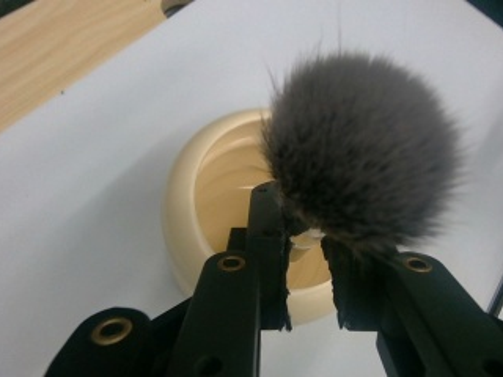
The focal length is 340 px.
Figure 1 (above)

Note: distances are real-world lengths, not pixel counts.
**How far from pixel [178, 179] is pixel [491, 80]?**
36.4 centimetres.

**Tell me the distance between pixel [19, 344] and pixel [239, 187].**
15.2 centimetres.

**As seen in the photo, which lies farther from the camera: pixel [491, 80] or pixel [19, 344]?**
Pixel [491, 80].

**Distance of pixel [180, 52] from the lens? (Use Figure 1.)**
28.6 centimetres.

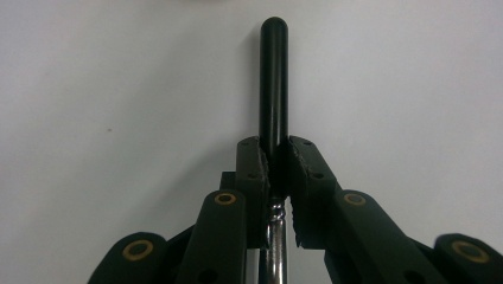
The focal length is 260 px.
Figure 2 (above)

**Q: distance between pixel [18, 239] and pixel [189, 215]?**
7.1 centimetres.

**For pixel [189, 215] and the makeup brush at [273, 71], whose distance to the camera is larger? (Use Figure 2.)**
Pixel [189, 215].

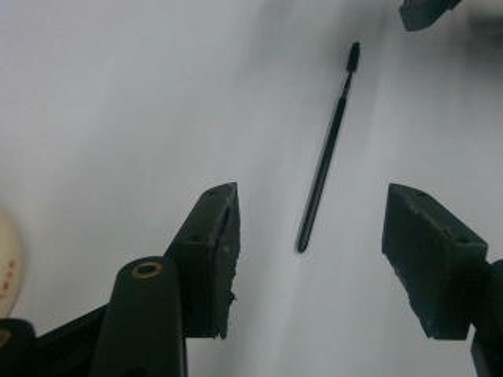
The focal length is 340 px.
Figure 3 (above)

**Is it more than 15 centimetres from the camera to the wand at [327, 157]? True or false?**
True.

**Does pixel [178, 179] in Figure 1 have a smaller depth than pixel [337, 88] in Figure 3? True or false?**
True.

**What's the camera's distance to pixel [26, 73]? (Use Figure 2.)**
11.2 centimetres.

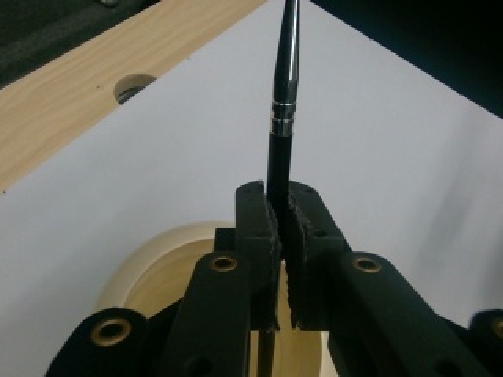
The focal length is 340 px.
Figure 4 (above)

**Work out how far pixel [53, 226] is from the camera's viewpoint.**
22.8 centimetres.

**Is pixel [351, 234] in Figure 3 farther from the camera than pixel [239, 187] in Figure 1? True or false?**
False.

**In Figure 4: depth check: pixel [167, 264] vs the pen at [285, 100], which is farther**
Pixel [167, 264].

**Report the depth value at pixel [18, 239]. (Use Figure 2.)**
10.6 centimetres.

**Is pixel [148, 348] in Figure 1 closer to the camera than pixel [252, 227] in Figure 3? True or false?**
True.

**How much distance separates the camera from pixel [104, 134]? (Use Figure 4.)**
27.3 centimetres.

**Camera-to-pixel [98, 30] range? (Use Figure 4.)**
125.9 centimetres.

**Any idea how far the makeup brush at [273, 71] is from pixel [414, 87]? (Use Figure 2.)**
7.9 centimetres.

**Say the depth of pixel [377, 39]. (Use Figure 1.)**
33.4 centimetres.

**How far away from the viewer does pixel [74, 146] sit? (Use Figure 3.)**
21.9 centimetres.

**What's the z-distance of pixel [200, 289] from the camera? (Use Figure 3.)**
7.5 centimetres.

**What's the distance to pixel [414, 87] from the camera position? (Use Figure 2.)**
12.3 centimetres.

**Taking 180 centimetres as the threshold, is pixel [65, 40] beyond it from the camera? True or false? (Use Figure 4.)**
False.

